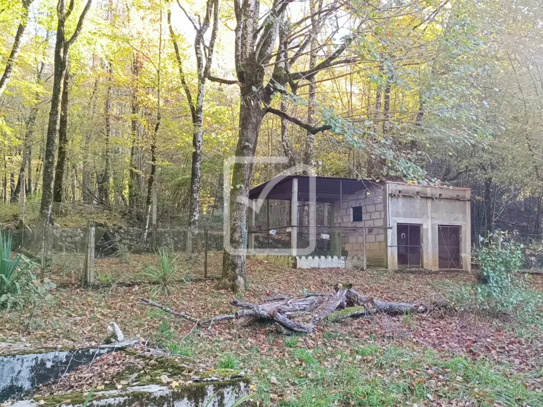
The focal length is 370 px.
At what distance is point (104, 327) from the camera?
509 centimetres

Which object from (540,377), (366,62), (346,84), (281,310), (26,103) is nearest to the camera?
(540,377)

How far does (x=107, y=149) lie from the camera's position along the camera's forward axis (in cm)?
1642

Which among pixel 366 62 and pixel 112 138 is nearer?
pixel 366 62

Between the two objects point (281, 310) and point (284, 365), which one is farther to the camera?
point (281, 310)

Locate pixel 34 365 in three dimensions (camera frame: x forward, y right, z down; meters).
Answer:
(3.05, -1.95, 1.33)

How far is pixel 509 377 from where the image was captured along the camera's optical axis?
4115mm

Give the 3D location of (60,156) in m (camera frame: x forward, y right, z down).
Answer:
(14.67, -8.30, -1.86)

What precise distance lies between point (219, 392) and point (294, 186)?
31.0 feet

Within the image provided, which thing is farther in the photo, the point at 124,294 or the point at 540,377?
the point at 124,294

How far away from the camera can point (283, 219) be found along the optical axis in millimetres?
20222

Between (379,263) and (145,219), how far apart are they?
8.63 metres

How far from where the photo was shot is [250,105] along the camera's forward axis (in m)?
7.53

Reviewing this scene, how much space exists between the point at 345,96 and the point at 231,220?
1179 cm

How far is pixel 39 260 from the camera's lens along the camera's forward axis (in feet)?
26.4

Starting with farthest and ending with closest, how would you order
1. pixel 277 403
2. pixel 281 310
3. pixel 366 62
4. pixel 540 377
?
pixel 366 62
pixel 281 310
pixel 540 377
pixel 277 403

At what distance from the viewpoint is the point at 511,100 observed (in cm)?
1237

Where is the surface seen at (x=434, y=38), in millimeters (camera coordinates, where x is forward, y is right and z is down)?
(7078, 3091, -3131)

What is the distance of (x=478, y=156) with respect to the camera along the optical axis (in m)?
14.6

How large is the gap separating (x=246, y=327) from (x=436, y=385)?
8.83 ft

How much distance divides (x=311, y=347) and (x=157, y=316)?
97.3 inches

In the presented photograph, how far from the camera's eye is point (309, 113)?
11123 millimetres

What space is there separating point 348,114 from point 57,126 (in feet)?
27.2
